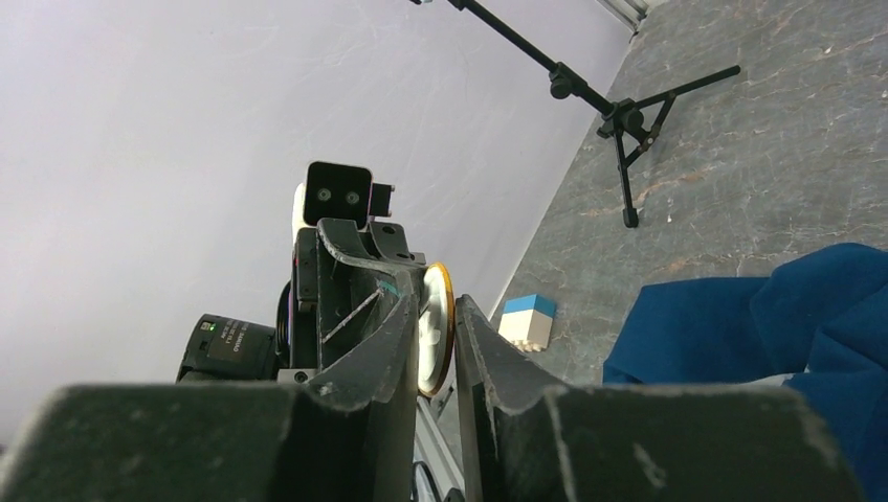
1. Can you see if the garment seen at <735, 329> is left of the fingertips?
no
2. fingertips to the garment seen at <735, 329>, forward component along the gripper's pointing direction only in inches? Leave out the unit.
3.2
